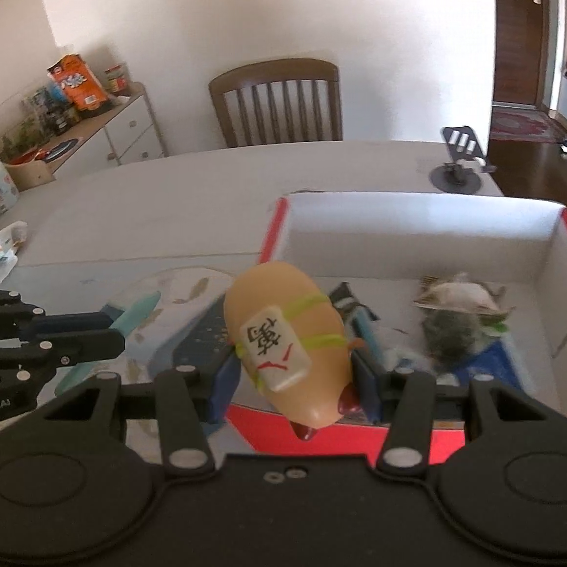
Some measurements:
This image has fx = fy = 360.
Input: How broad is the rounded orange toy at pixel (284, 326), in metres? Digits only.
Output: 0.039
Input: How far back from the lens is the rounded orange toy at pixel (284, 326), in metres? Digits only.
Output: 0.124
